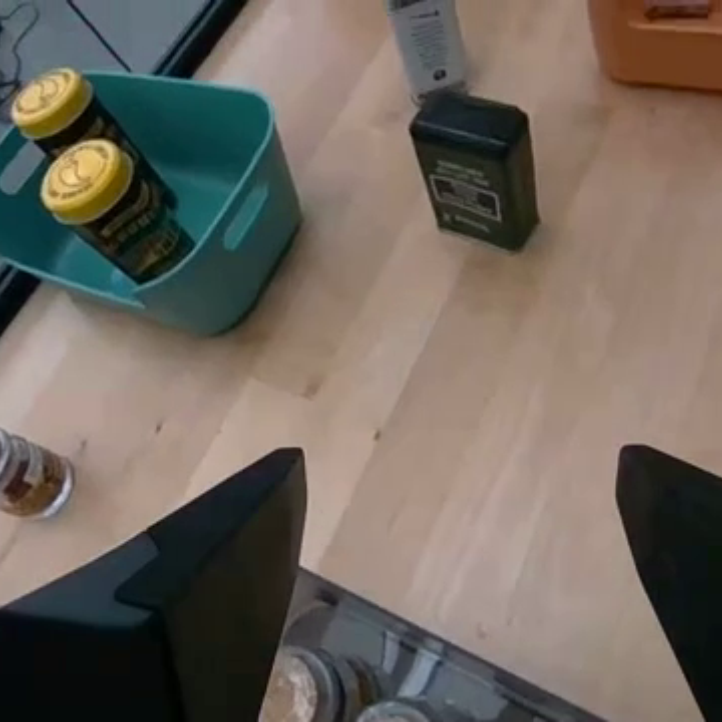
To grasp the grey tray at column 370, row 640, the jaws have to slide left.
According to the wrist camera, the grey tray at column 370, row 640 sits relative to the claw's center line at 169 mm down.
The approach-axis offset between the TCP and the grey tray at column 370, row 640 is 145 mm.
